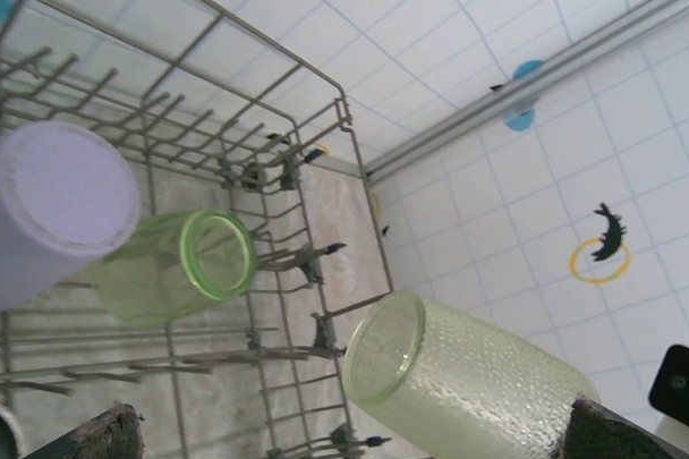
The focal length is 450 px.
To reach the green tumbler located at (179,266), which way would the lavender cup located at (54,211) need to slide across the image, right or left? Answer: Right.
To reach the green tumbler located at (179,266), which is stationary, would the lavender cup located at (54,211) move closer to the camera or farther from the camera? Answer: Farther.
